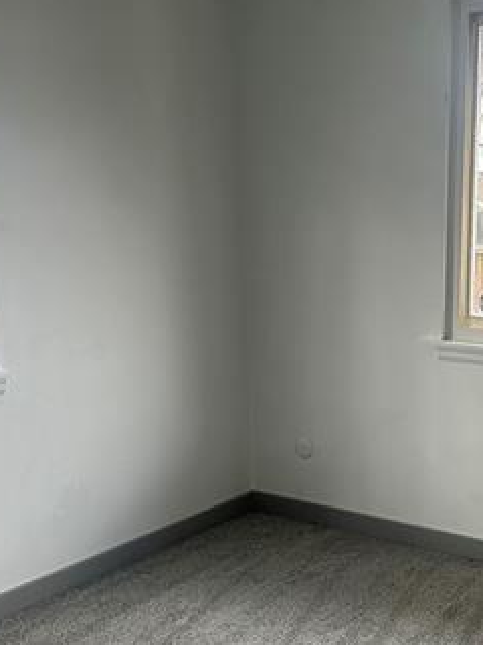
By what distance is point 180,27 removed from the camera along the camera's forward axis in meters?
3.99

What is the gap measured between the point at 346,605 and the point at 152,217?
1636 mm

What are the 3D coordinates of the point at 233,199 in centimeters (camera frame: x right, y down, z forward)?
(-3, -51, 430)

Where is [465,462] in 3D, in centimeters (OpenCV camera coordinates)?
(87, 54, 381)

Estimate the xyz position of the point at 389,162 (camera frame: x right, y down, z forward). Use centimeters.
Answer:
(56, -60, 385)

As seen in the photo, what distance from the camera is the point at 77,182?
12.0 ft

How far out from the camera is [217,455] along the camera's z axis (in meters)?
4.34

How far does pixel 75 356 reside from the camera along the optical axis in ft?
12.2

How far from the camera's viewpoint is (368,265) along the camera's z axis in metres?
3.97

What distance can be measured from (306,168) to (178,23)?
0.73 meters

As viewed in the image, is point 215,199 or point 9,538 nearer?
point 9,538

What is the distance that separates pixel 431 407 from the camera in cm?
388

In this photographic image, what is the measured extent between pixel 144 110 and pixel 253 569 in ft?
5.86

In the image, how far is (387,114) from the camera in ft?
12.6

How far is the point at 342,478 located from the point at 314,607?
0.80m

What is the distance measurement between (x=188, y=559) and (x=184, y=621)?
55 cm

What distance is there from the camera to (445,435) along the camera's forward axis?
12.6ft

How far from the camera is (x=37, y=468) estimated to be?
11.8 ft

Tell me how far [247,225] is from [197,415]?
830 mm
